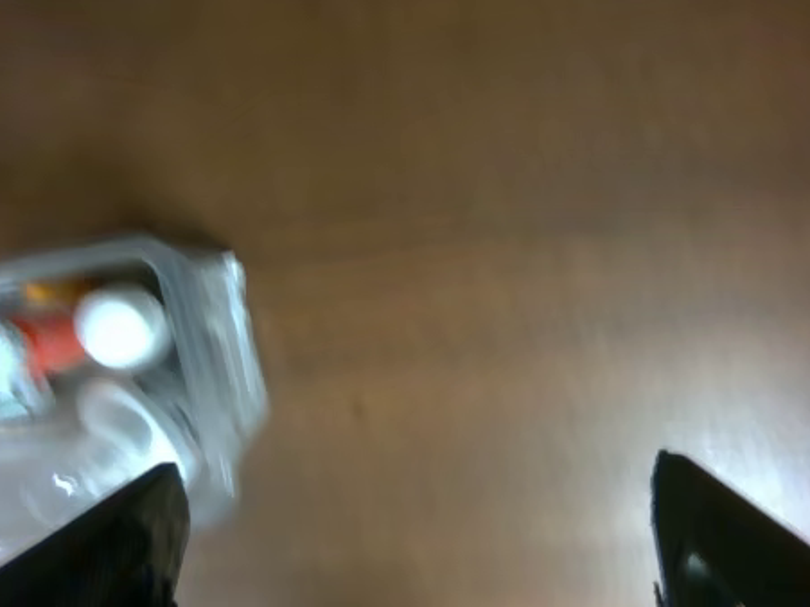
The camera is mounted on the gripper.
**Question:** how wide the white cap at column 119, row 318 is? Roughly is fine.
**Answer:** 3 cm.

